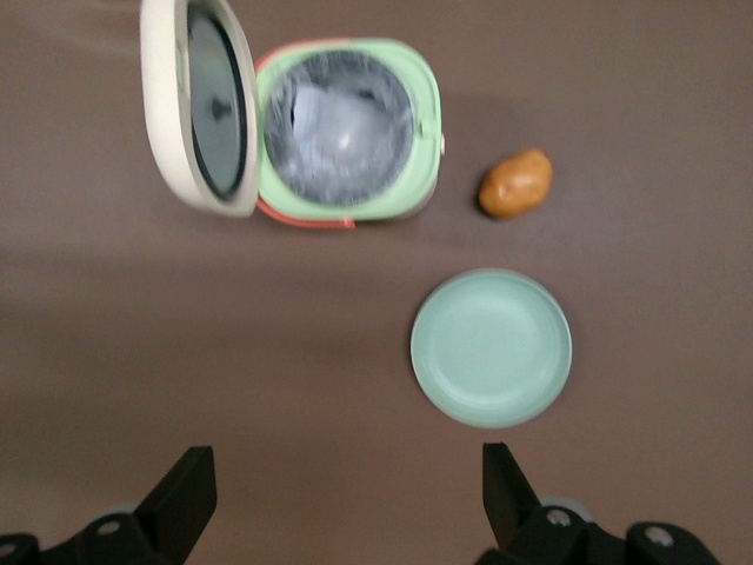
Q1. How far does the brown potato @ (x=519, y=181) sit to either side of the jaws?
A1. Right by 16 cm

Q2. What's the depth to the brown potato @ (x=519, y=181)?
A2. 51 cm

